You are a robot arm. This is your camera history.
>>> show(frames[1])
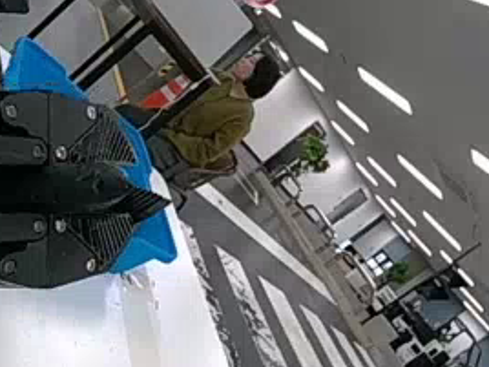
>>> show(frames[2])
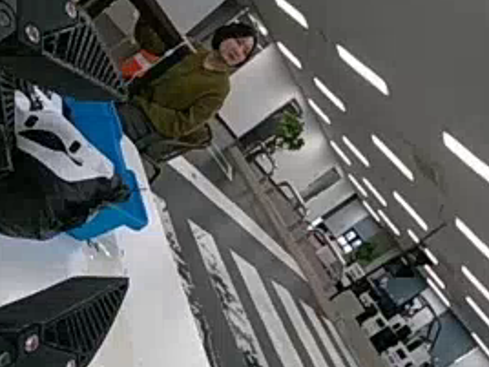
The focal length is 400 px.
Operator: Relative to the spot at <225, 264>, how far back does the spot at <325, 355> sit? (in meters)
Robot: 1.04
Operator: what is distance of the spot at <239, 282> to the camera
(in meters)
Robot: 3.61
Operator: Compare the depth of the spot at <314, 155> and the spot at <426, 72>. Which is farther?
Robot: spot at <314, 155>
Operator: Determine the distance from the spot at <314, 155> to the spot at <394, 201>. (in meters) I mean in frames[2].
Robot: 1.72
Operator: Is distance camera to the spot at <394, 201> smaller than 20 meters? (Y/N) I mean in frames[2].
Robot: Y
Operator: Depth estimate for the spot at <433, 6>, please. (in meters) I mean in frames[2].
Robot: 3.19
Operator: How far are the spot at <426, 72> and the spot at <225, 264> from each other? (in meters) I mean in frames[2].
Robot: 2.77
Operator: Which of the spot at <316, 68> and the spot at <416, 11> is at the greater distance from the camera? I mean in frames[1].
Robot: spot at <316, 68>
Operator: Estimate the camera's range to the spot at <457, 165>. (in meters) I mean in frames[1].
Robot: 4.93
